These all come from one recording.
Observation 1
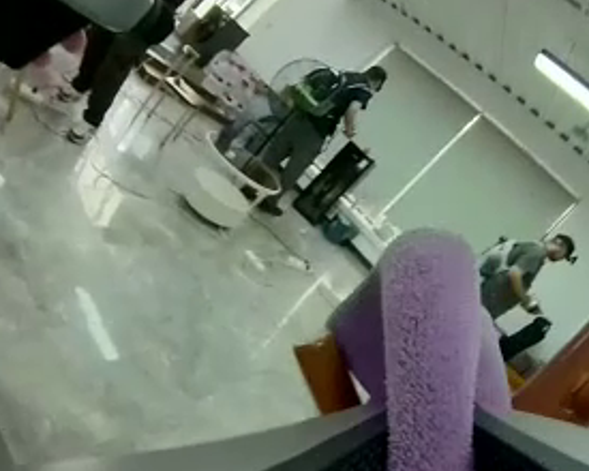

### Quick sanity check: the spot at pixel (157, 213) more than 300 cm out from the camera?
No.

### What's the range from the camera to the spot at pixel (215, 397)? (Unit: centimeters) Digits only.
124

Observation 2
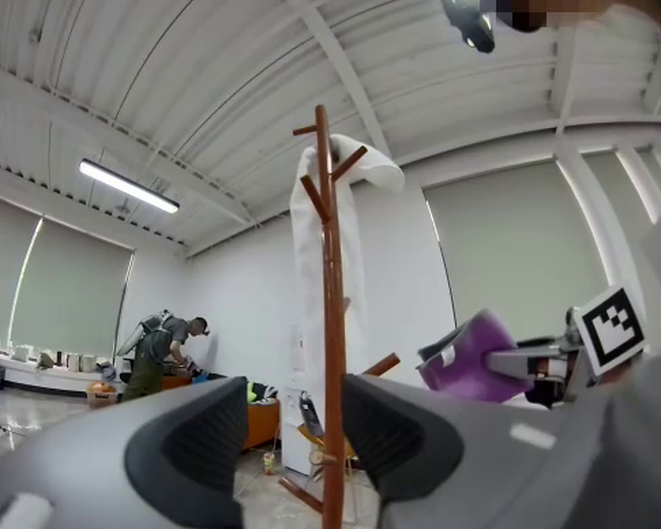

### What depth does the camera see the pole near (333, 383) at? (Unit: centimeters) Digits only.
27

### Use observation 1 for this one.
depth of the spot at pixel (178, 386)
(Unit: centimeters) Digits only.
119

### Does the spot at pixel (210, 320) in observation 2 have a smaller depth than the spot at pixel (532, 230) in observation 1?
Yes.

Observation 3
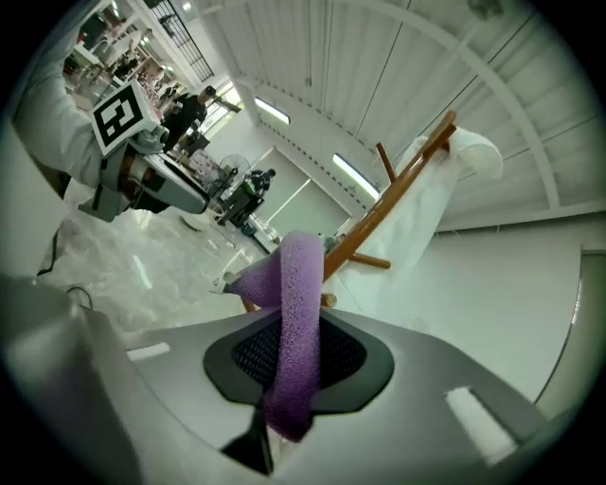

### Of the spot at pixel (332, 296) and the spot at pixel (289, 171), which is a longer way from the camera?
spot at pixel (289, 171)

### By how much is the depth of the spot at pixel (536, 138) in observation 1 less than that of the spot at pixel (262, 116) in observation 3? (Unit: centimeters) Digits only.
59

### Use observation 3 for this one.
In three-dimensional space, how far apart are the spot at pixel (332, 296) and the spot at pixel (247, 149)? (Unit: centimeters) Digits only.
514

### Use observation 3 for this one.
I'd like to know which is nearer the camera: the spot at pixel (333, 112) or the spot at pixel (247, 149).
spot at pixel (333, 112)

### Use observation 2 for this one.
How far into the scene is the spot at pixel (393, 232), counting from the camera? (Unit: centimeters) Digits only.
191

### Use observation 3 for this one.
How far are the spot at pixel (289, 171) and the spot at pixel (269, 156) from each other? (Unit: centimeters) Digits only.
85

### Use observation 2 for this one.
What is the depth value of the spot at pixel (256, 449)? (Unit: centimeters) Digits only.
144

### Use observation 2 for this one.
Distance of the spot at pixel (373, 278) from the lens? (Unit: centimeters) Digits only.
185

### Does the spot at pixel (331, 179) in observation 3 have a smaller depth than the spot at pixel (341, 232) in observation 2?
No.

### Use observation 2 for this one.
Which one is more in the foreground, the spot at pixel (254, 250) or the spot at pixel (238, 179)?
spot at pixel (238, 179)

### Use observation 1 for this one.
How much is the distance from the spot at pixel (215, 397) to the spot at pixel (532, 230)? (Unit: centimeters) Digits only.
352

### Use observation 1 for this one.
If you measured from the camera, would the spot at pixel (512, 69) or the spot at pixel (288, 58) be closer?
spot at pixel (512, 69)

